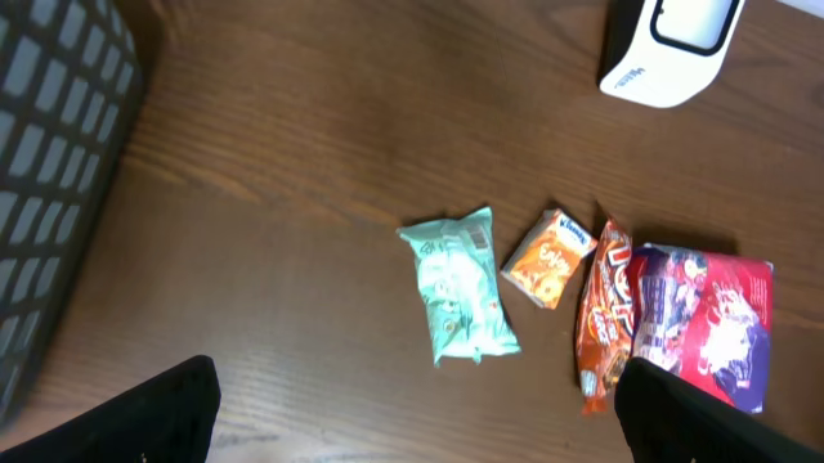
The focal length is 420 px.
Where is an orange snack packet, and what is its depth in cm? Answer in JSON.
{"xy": [559, 243], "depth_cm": 35.3}
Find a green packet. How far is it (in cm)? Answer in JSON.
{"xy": [451, 243], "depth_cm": 34.4}
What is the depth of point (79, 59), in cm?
23.4
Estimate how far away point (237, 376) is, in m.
0.335
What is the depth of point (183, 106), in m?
0.342
